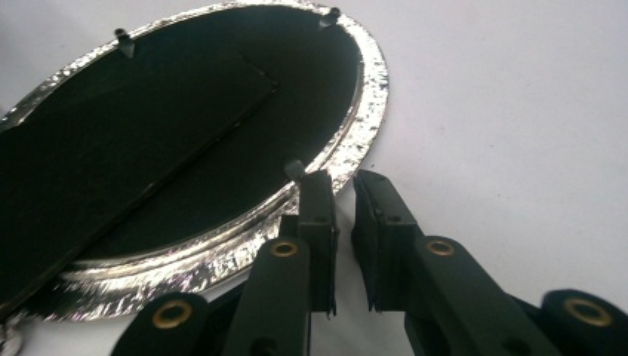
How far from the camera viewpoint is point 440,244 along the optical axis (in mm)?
70

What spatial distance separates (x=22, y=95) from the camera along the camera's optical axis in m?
0.13

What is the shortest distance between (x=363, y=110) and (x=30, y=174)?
0.385 feet

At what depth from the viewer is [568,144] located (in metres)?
0.14

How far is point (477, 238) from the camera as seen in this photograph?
0.373ft

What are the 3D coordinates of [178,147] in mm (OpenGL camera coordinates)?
(-41, 9, -98)

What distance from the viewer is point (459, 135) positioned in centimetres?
13.6

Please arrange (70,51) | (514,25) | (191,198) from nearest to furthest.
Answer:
(191,198)
(70,51)
(514,25)

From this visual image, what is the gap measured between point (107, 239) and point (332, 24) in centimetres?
13.3

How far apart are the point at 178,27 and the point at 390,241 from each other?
5.48 inches

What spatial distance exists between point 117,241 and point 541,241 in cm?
13.6

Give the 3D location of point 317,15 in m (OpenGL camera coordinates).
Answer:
(0.002, 0.082, -0.162)

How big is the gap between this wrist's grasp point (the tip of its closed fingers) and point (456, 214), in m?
0.04

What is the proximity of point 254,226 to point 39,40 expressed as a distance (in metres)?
0.16

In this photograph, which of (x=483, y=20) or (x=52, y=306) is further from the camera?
(x=483, y=20)

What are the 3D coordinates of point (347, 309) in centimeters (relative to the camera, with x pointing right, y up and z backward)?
(1.1, -4.1, -10.0)

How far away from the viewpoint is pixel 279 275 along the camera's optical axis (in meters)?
0.06

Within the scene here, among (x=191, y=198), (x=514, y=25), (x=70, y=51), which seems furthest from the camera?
(x=514, y=25)

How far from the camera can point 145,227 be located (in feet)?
0.28

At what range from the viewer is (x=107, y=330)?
0.08 meters

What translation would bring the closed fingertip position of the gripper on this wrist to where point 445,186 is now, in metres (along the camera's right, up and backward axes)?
(0.042, 0.003, -0.011)

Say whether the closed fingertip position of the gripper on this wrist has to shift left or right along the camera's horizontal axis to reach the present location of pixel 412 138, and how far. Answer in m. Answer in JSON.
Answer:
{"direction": "right", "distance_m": 0.033}

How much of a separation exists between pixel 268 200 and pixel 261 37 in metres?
0.09

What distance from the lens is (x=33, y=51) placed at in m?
0.15

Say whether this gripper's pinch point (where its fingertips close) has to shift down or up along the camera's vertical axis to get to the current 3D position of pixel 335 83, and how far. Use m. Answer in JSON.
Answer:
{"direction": "up", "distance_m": 0.043}

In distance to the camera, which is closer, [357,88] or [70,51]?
[357,88]
